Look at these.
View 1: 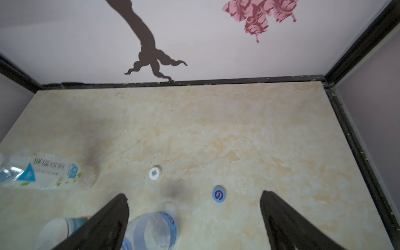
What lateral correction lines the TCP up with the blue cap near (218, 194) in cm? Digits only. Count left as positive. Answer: -5.5
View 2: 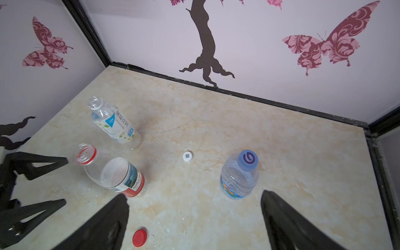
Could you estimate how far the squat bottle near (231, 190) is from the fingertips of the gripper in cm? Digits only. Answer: 25.3
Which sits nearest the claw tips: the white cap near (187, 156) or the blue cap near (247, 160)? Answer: blue cap
